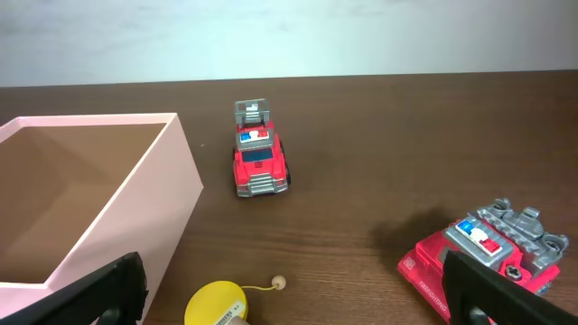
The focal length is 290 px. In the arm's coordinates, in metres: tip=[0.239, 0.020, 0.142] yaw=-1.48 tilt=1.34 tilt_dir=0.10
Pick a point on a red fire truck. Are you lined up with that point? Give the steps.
Red fire truck: pixel (259, 163)
Going straight down, the gripper lands: below the image
Offset right in the image ≈ -0.038 m
Offset up in the image ≈ 0.194 m
Image right, in the arm's axes = (cos(yaw), sin(yaw)) = (cos(-1.48), sin(-1.48)) = (0.091, -0.996)
Image up, in the arm's axes = (-sin(yaw), cos(yaw)) = (0.996, 0.091)
Move = offset right × image right + offset up × image up = -0.038 × (0.091, -0.996) + 0.194 × (0.996, 0.091) = (0.190, 0.056) m
Goal = tip + move = (0.239, 0.020) + (0.190, 0.056) = (0.429, 0.076) m
Distance to move = √(0.190² + 0.056²) = 0.198 m
Lined up (within 0.02 m)? 0.198 ≥ 0.02, so no
